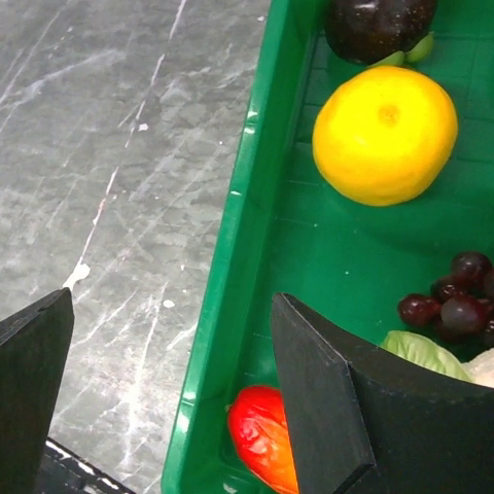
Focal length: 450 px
[request] Judged from the camera's view, is the sentence 'the round yellow toy lemon is not on the gripper's left' false or true?
[reply] true
[request] Which direction in the picture, left or right, would the round yellow toy lemon travel if it were pushed directly away from the gripper?
[reply] right
